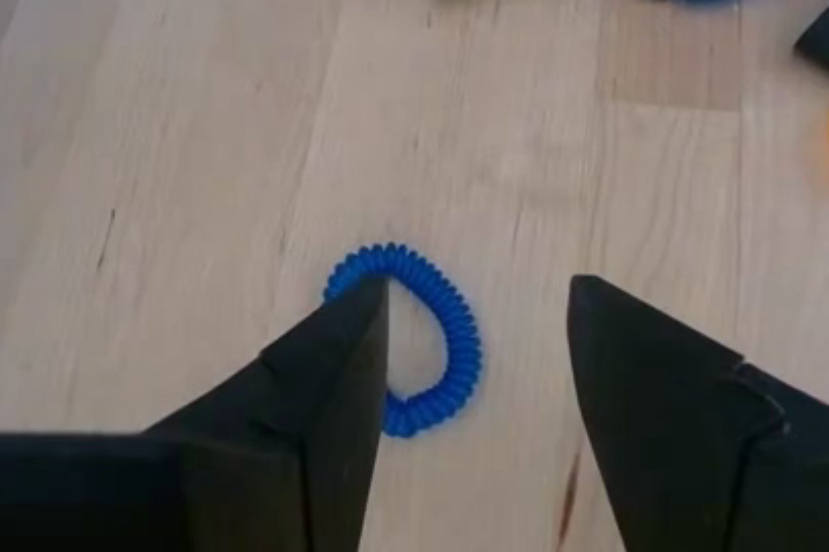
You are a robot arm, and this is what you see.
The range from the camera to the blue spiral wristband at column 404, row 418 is 192 mm.
